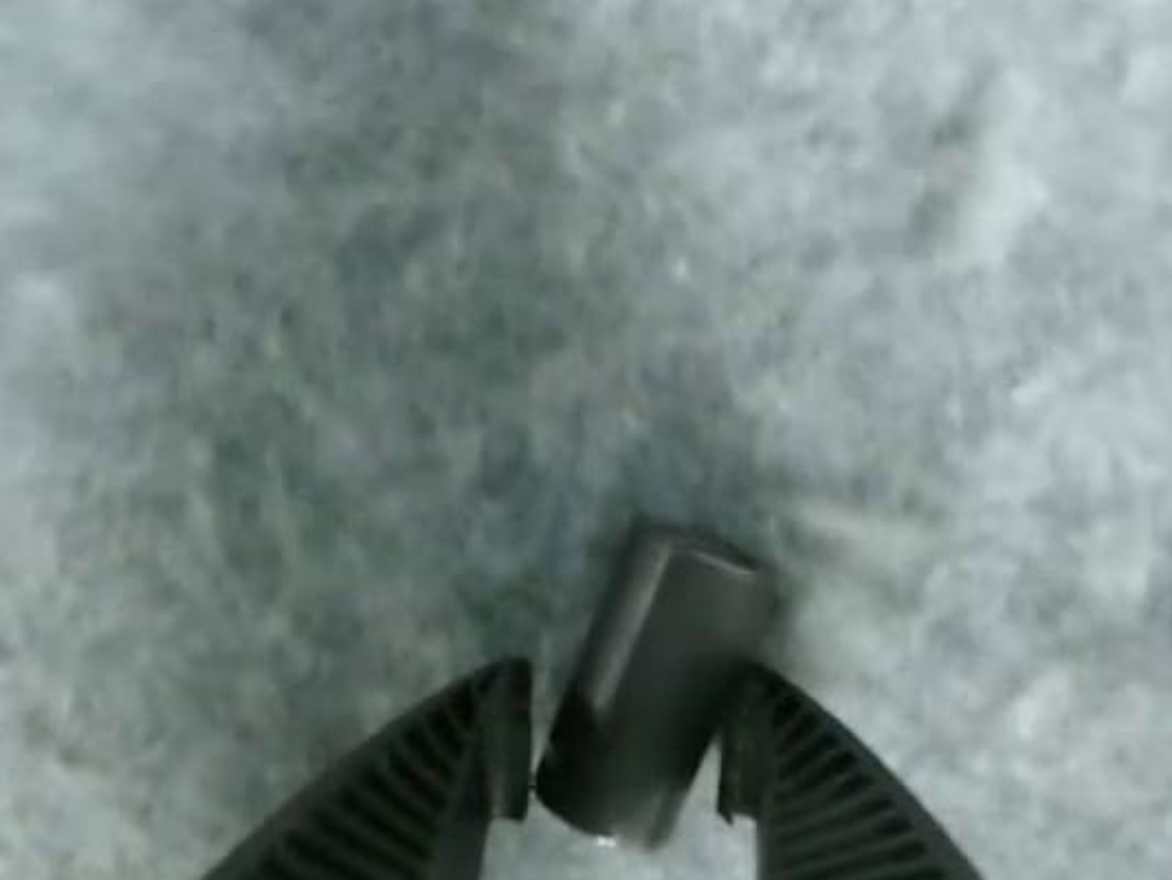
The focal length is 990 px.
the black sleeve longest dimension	36 mm
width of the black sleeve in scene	17 mm
